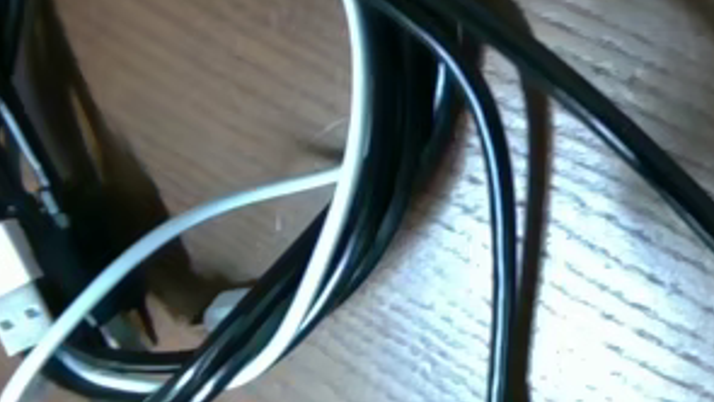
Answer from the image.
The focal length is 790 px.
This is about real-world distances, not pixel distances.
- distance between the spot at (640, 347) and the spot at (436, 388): 4 centimetres.
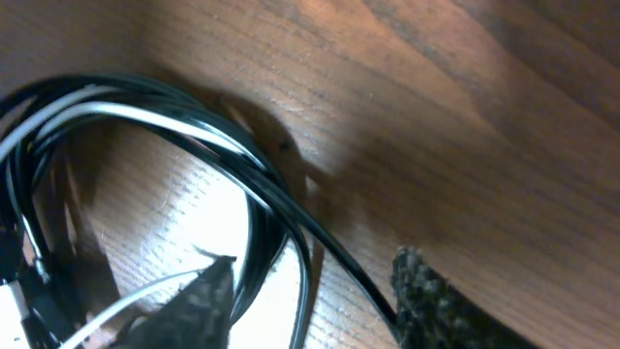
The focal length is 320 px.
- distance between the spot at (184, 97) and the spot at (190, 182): 3 centimetres.
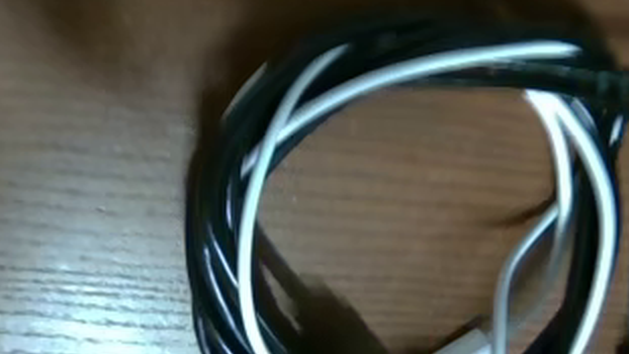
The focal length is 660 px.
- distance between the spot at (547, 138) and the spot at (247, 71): 8 centimetres.
